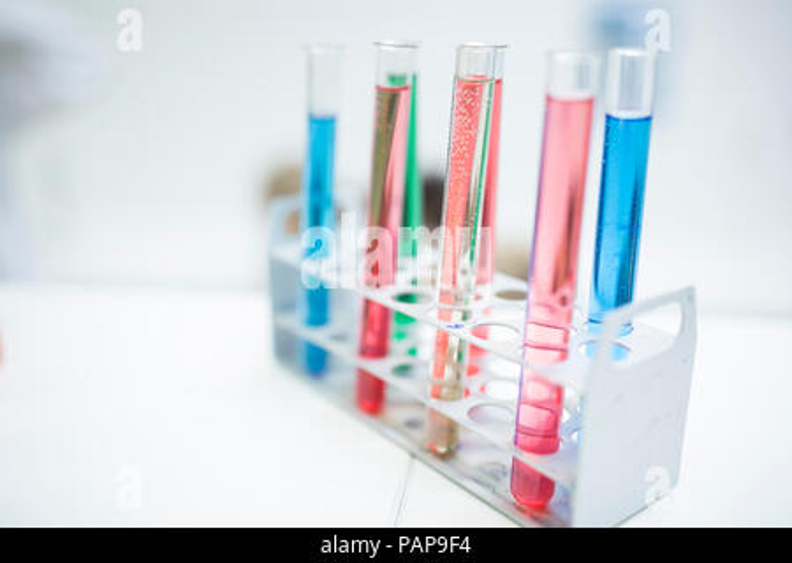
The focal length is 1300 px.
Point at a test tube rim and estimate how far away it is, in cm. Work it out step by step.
Location: (579, 60)
Edge pixels: (546, 64), (599, 80)
Apparent span = √((599 − 546)² + (80 − 64)²) = 55 px
Actual span ≈ 1.8 cm
Depth = focal length × actual span ÷ apparent span = 1300 × 1.8 ÷ 55 = 42.5 cm
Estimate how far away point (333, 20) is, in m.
0.649
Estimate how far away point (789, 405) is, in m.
0.558
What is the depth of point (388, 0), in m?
0.639
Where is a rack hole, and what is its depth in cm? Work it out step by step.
Location: (495, 331)
Edge pixels: (474, 329), (518, 333)
Apparent span = √((518 − 474)² + (333 − 329)²) = 44 px
Actual span ≈ 1.7 cm
Depth = focal length × actual span ÷ apparent span = 1300 × 1.7 ÷ 44 = 50.2 cm
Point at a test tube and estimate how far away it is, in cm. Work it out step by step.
Location: (553, 263)
Edge pixels: (528, 505), (574, 51)
Apparent span = √((574 − 528)² + (505 − 51)²) = 456 px
Actual span ≈ 15.5 cm
Depth = focal length × actual span ÷ apparent span = 1300 × 15.5 ÷ 456 = 44.2 cm
